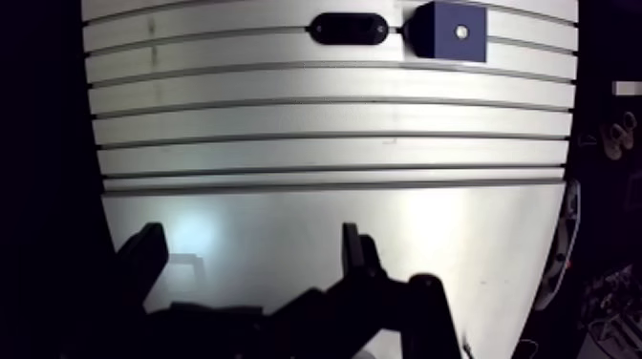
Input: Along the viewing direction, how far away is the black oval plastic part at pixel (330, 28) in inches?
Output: 17.7 inches.
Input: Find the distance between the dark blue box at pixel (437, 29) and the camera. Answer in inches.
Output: 15.7 inches.
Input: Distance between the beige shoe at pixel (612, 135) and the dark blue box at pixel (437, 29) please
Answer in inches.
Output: 68.1 inches.
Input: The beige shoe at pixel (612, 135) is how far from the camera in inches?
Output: 56.2 inches.
